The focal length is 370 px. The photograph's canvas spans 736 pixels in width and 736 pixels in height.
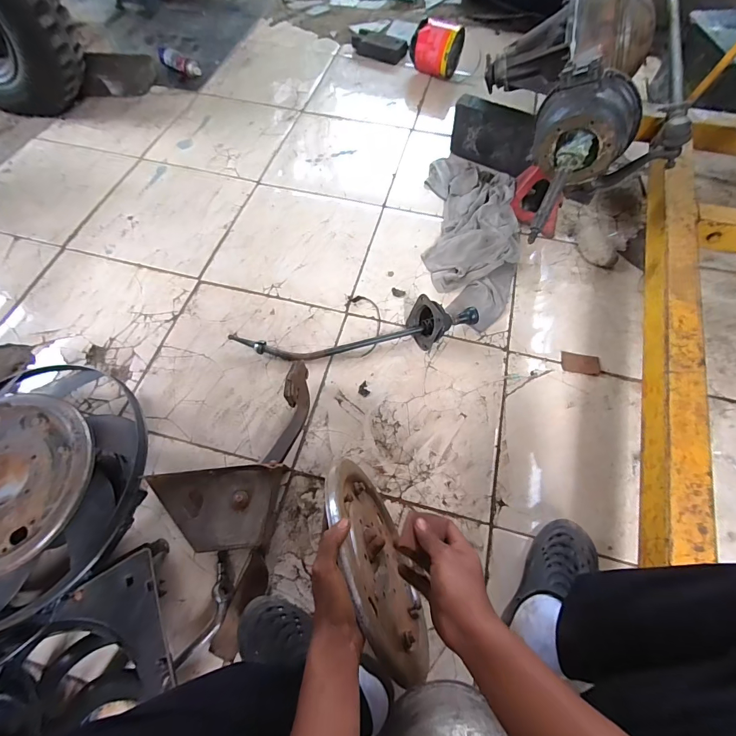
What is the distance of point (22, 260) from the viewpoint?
2.957 feet

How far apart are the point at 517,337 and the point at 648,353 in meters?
0.255

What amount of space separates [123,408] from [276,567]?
1.524 ft

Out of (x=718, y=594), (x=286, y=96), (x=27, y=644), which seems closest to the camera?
(x=718, y=594)

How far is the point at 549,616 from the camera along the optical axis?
0.532 meters

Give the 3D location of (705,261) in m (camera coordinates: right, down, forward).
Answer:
(0.896, -0.283, 0.984)

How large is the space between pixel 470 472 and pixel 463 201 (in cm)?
73.6

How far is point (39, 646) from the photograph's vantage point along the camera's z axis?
573 millimetres

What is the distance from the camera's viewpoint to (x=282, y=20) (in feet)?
4.597

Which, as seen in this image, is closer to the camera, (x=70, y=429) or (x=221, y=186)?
(x=70, y=429)

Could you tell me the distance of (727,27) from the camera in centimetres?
101.7

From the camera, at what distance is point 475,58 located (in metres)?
1.316

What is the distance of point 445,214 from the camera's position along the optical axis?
3.397 ft

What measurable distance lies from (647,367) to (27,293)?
137.2 cm

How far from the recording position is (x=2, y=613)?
549mm

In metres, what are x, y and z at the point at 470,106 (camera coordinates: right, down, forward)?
(0.279, -0.712, 1.010)

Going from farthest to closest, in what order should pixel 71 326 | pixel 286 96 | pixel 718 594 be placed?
pixel 286 96 → pixel 71 326 → pixel 718 594

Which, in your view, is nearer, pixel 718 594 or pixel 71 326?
pixel 718 594

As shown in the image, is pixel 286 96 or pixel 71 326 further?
pixel 286 96

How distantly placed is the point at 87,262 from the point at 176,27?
1.028 meters

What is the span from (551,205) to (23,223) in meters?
1.259

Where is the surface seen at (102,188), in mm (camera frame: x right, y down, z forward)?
(-730, -494, 1018)

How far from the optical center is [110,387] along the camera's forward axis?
81.3 cm
